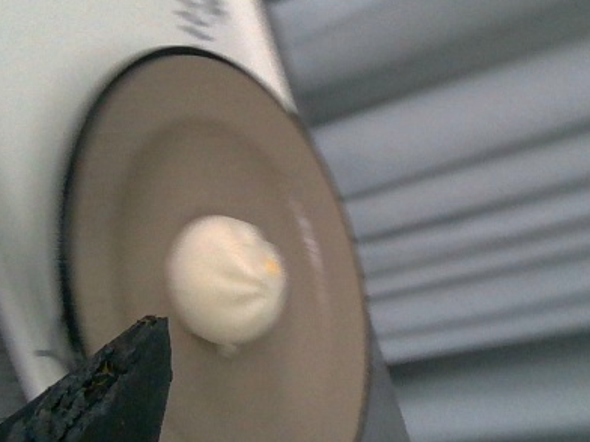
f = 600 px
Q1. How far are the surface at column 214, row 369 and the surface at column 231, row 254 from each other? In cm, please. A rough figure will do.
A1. 5

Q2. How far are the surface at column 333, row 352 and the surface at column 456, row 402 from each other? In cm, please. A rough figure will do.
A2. 22

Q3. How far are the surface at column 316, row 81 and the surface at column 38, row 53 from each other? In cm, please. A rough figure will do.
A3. 27

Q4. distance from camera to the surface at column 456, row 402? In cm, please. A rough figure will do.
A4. 51

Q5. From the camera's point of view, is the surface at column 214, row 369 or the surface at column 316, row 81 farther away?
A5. surface at column 316, row 81

